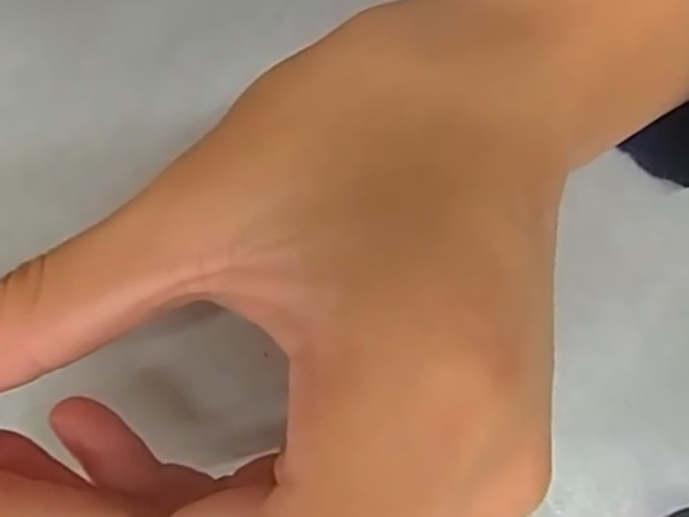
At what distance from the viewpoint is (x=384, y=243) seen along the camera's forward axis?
93 millimetres

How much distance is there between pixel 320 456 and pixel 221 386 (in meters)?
0.078

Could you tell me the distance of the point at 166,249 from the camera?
10.8 cm

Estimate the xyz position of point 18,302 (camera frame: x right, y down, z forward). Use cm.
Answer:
(-4.7, 0.6, 10.7)

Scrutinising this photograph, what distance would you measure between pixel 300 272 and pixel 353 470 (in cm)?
2.9

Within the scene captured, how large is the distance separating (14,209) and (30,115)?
0.022 metres

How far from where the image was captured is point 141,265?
0.109m

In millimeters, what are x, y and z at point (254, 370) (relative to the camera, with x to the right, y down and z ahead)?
(-19, 23, 156)

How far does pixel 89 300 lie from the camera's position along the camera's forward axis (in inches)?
4.26

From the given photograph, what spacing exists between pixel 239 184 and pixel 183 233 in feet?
0.035

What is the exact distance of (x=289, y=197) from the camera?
0.341 ft

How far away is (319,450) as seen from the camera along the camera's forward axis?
0.081m

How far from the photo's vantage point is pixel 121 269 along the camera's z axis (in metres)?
0.109

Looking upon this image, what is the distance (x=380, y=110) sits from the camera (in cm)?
11.0

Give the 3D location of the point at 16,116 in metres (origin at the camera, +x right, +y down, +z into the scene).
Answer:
(-0.074, -0.032, 0.167)

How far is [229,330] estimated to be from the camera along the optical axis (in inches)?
6.23

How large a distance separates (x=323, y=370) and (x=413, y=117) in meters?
0.041
